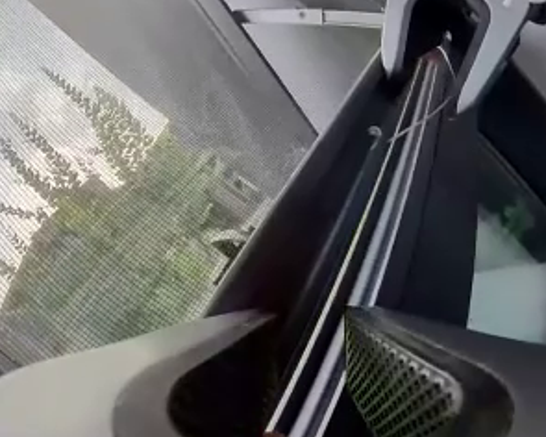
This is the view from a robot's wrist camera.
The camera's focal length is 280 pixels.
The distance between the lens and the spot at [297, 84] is 56.1 cm.
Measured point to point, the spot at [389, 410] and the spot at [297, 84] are 60.0 cm apart.
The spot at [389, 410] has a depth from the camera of 7.3 cm.
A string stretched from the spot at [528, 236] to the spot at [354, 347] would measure 80.9 cm.
